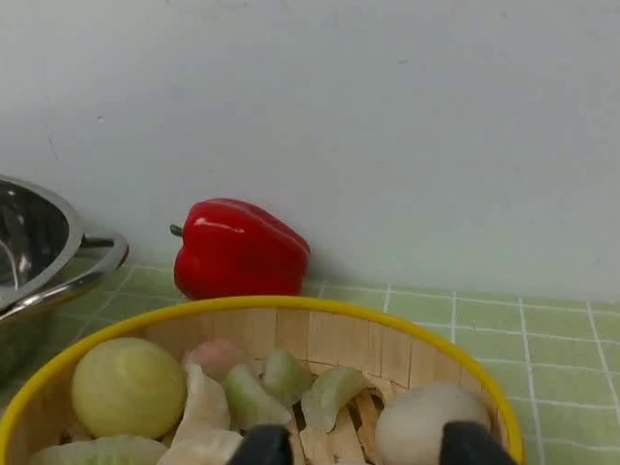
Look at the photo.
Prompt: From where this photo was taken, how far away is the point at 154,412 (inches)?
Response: Approx. 15.1in

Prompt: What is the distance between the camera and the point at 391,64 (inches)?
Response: Approx. 21.7in

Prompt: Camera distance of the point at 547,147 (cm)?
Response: Approx. 55.5cm

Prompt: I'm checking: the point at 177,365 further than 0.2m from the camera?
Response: Yes

